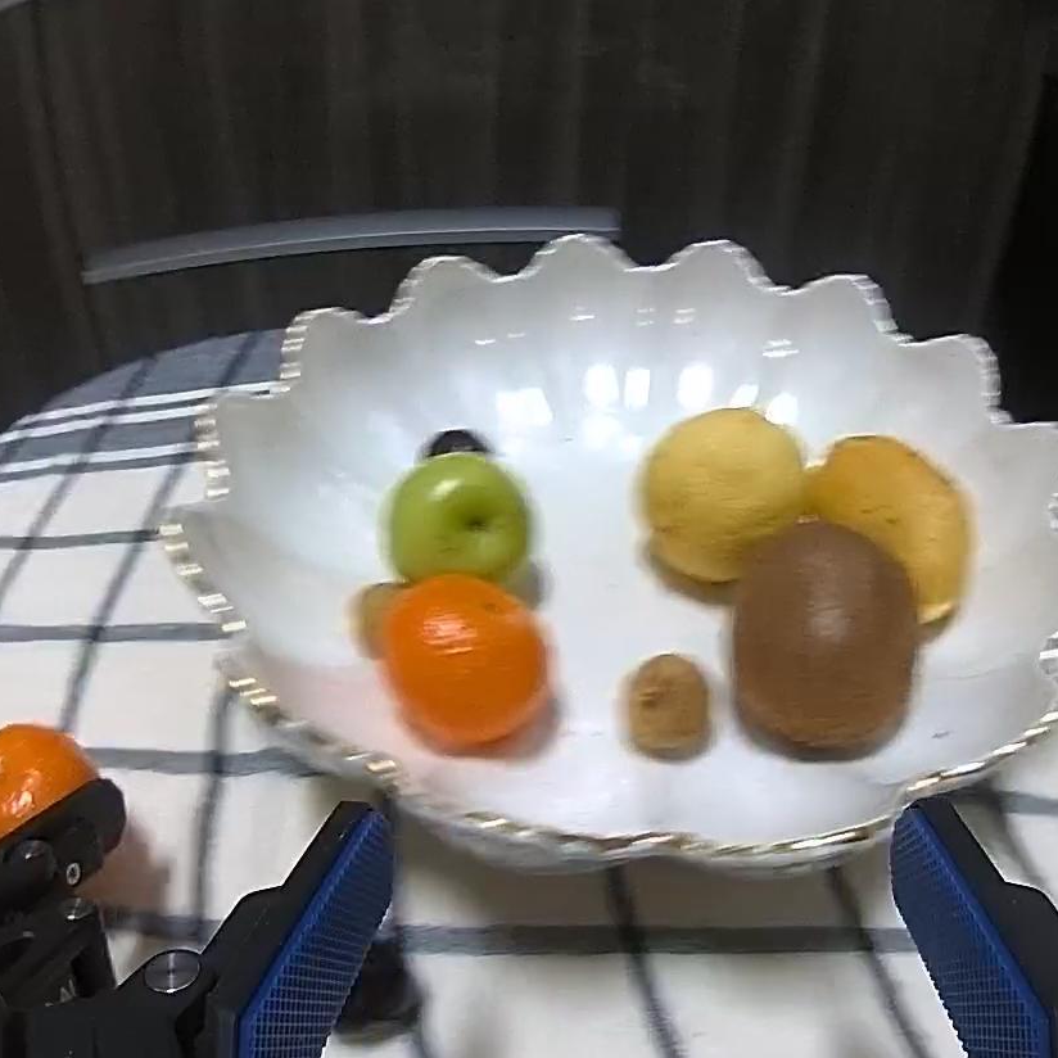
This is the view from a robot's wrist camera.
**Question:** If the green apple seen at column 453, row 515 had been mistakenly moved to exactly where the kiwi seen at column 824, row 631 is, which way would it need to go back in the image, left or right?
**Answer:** Left.

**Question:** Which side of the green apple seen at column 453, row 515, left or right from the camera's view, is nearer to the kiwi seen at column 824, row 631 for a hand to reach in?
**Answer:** Right.

